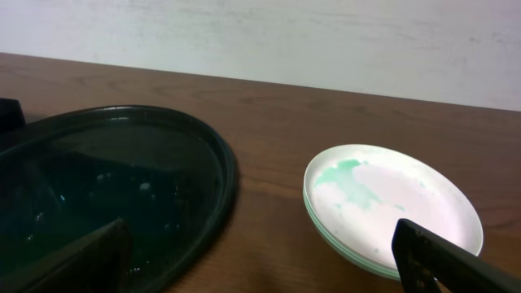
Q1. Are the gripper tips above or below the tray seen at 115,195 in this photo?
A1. below

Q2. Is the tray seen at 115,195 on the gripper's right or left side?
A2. left

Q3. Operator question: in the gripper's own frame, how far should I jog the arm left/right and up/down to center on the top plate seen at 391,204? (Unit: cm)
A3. 15.8 cm right and 12.4 cm down

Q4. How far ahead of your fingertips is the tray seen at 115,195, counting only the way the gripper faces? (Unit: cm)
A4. 18.7 cm

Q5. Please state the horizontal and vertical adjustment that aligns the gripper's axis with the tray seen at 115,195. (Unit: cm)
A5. 17.2 cm left and 11.3 cm down

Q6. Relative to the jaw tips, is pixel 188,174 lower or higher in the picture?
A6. higher

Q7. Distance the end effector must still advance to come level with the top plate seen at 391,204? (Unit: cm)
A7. 18.6 cm

